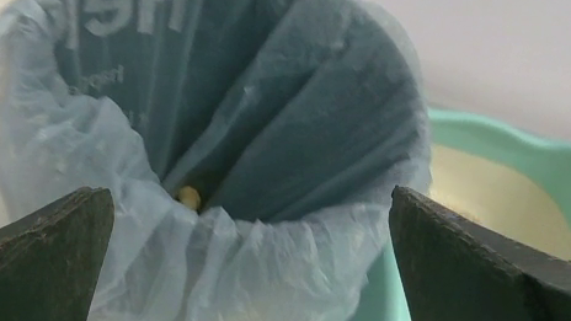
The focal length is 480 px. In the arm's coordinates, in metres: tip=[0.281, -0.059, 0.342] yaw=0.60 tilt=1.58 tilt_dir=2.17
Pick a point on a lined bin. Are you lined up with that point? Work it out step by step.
Lined bin: pixel (99, 146)
Going straight down, the gripper lands at: (184, 301)
Offset right in the picture ≈ -0.049 m
Offset up in the picture ≈ 0.046 m
Picture right, in the arm's axes = (cos(yaw), sin(yaw)) = (cos(0.60), sin(0.60)) = (0.825, 0.565)
Picture up, in the arm's axes = (-sin(yaw), cos(yaw)) = (-0.565, 0.825)
Move = offset right * picture right + offset up * picture up = -0.049 * (0.825, 0.565) + 0.046 * (-0.565, 0.825) = (-0.066, 0.010) m
New position = tip + move = (0.281, -0.059) + (-0.066, 0.010) = (0.215, -0.049) m
Distance to move = sqrt((-0.066)^2 + 0.010^2) = 0.067 m
Lined up (within 0.02 m)? 0.067 >= 0.02, so no
